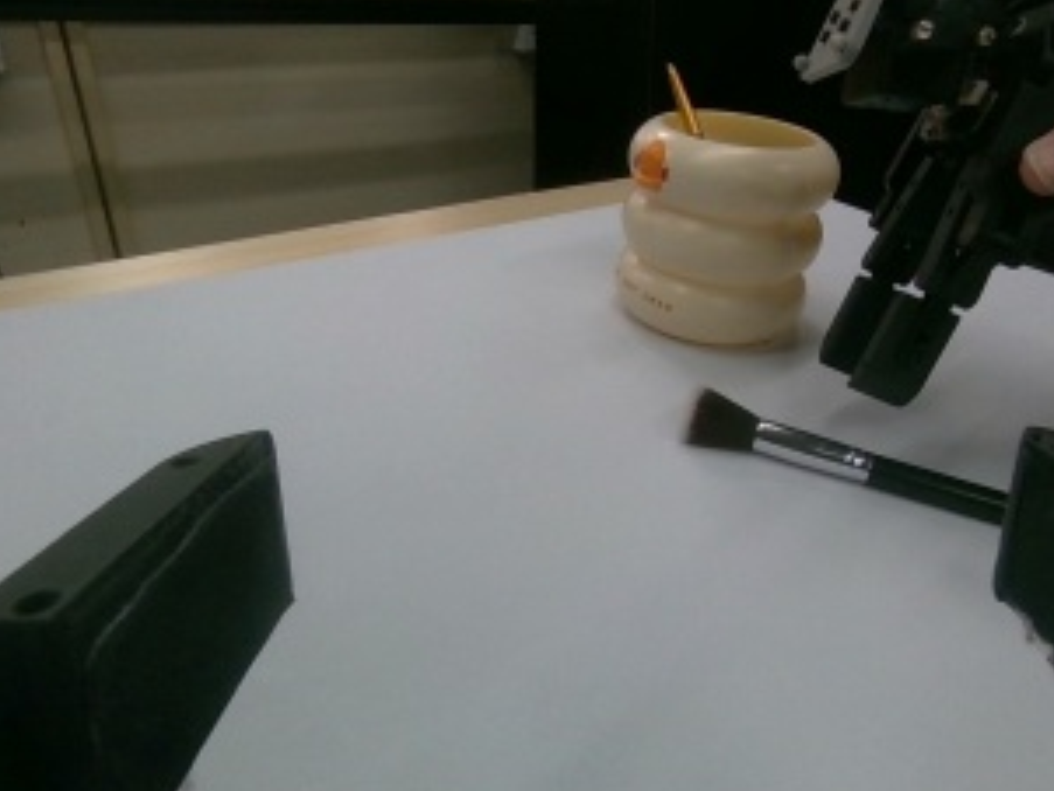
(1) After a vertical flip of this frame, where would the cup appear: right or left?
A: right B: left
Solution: A
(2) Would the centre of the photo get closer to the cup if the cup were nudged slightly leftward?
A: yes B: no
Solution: A
